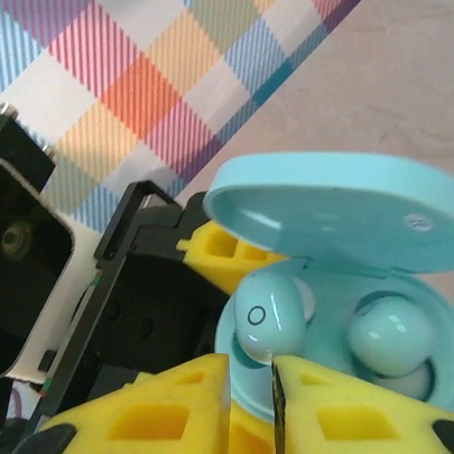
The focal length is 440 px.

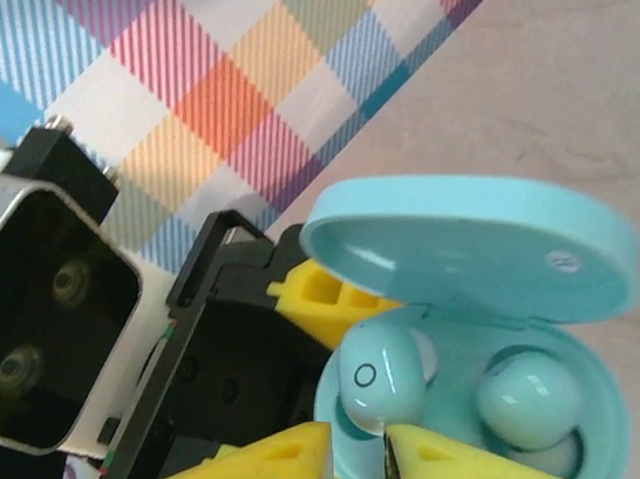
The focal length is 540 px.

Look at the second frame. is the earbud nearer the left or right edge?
right
